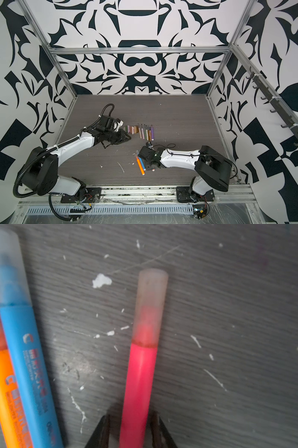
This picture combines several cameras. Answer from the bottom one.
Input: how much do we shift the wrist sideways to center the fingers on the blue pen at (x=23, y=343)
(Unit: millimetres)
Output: left: 58 millimetres
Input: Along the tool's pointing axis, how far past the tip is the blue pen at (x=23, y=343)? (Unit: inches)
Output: 0.3 inches
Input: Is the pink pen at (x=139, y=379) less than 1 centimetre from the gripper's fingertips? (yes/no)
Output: no
